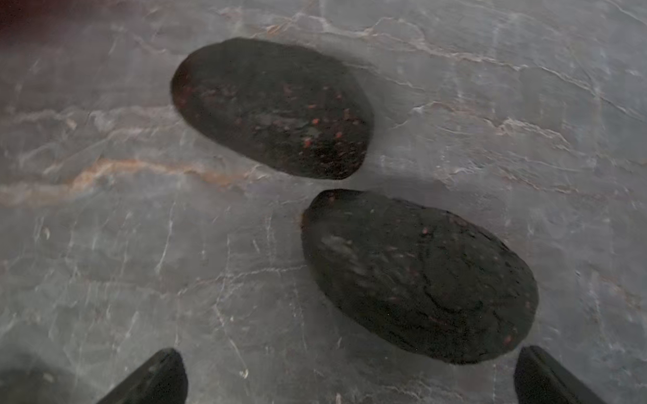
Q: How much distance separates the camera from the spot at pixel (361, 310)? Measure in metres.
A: The distance from the camera to the spot at pixel (361, 310) is 0.130 m.
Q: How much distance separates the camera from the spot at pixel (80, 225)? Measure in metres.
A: The distance from the camera to the spot at pixel (80, 225) is 0.170 m.
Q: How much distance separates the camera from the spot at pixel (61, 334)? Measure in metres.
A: The distance from the camera to the spot at pixel (61, 334) is 0.159 m.
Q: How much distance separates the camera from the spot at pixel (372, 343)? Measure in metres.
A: The distance from the camera to the spot at pixel (372, 343) is 0.159 m.
